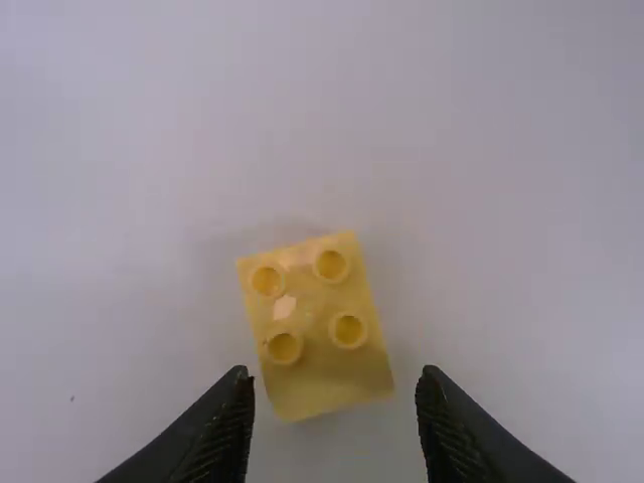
The yellow block at column 314, row 320 and the spot at column 203, row 438: which of them is farther from the lens?
=> My answer is the yellow block at column 314, row 320.
Tell me if the spot at column 221, row 270 is beyond 6 centimetres from the camera.
=> yep
Tell me how far into the scene the spot at column 384, row 282 sits, measured from the camera. Report lengths in centimeters.
=> 11.7 centimetres, roughly.
Please tell me the depth of the spot at column 76, row 185 as seen from the camera. Report lengths in centimeters.
=> About 12.1 centimetres from the camera.
